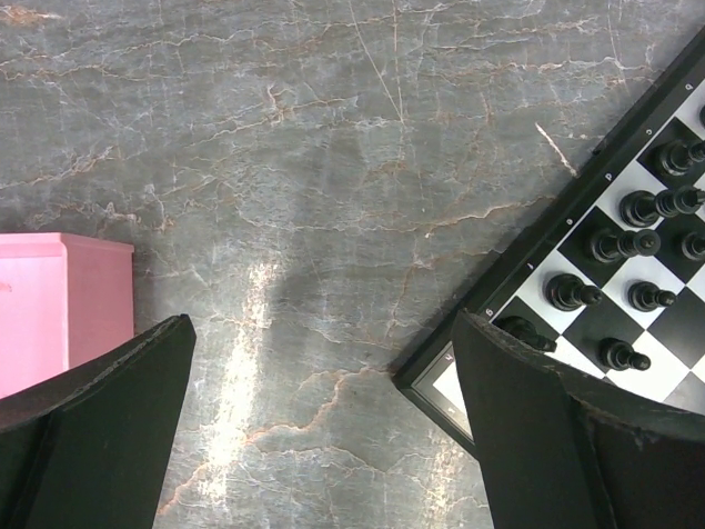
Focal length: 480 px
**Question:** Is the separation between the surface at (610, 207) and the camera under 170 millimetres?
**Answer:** No

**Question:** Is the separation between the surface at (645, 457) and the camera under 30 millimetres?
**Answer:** No

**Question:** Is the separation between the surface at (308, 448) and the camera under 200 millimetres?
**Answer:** No

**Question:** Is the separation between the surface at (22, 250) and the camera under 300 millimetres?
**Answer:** Yes

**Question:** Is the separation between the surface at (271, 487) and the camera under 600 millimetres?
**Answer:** Yes

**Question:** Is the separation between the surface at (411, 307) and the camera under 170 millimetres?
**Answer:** No

